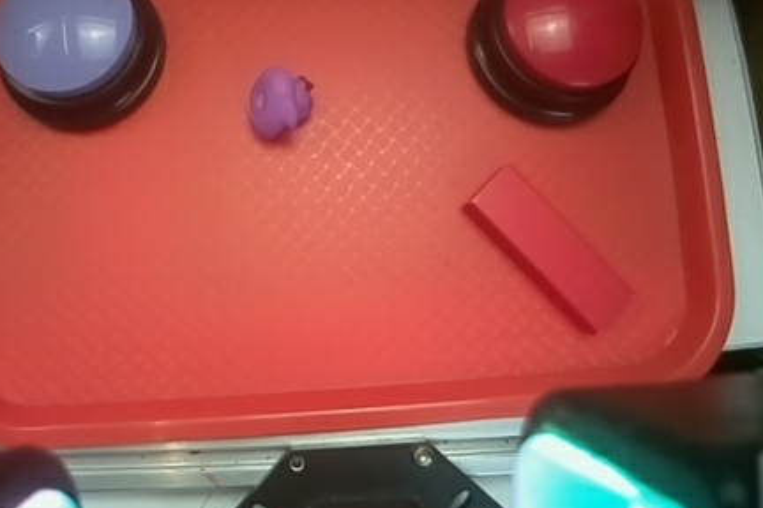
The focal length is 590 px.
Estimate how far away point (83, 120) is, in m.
0.28
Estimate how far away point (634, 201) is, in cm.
29.5
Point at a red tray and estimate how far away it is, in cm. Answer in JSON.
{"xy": [304, 355], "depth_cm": 28.3}
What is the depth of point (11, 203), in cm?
28.9
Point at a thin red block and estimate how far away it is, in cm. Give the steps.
Pixel: (550, 247)
Opposite edges: (485, 185), (615, 317)
Apparent size = sqrt((615 - 485)^2 + (317 - 185)^2) = 185 px
True size: about 9.2 cm
Depth = focal length * true size / apparent size = 590 * 9.2 / 185 = 29.3 cm
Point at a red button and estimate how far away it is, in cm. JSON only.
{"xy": [555, 32], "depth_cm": 27.4}
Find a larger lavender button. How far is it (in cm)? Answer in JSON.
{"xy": [75, 36], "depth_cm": 25.8}
